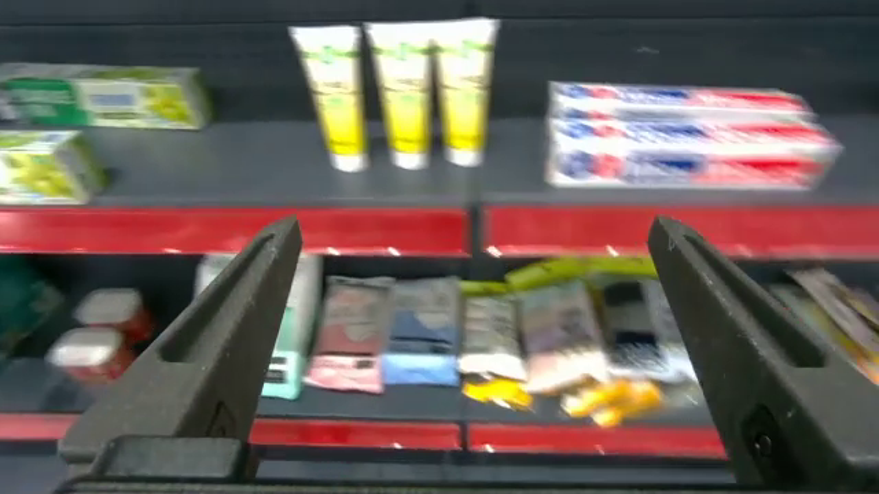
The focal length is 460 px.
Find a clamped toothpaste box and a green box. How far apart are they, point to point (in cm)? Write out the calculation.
Clamped toothpaste box: at (609, 153), depth ≈ 35.8 cm
Green box: at (52, 173), depth ≈ 36.7 cm
Gap in the image plane ≈ 44.6 cm
Depth gap = 36.7 - 35.8 = 0.9 cm
Total distance = √(gap in the image plane² + depth gap²) = √(44.6² + 0.9²) = 44.6 cm
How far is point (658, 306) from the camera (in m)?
0.667
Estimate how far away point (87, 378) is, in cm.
72.1
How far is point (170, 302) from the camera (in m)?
0.843
